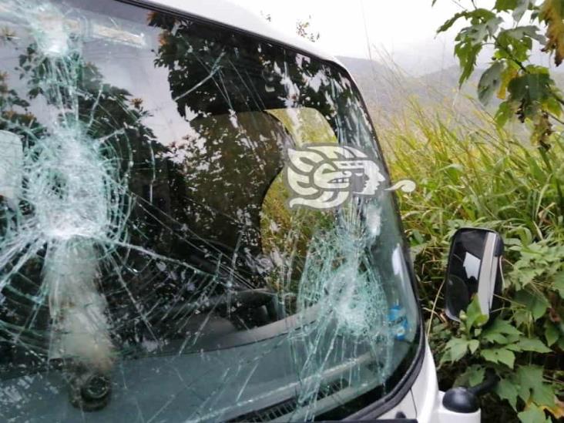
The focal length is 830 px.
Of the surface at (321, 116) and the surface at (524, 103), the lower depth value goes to the surface at (321, 116).
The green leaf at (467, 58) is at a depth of 2.87 m.
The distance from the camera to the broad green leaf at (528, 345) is 2.56 m.
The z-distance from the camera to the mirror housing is 2.14 m.
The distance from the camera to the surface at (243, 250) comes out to 1.94 m.
